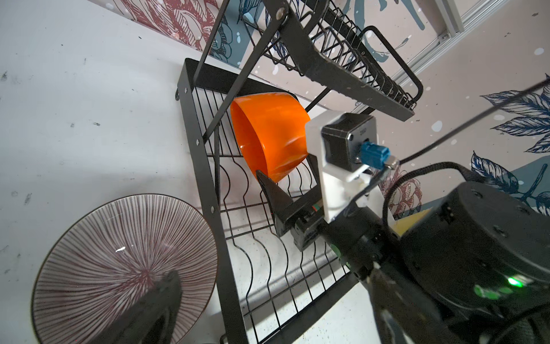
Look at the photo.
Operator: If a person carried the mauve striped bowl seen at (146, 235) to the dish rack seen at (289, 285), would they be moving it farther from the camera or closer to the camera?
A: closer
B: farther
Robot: B
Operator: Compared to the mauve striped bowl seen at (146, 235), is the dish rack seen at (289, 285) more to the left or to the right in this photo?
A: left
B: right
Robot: B
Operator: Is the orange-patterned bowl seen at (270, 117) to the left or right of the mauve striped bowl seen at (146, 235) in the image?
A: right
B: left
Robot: A
